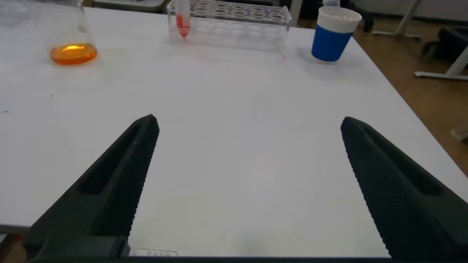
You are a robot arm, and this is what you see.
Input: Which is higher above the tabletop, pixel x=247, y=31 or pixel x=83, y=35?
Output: pixel x=83, y=35
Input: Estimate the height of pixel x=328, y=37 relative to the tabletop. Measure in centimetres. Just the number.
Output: 5.5
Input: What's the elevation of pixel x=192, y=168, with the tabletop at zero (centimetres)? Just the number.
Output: 0.0
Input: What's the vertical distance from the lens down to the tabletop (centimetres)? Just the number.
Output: 22.6
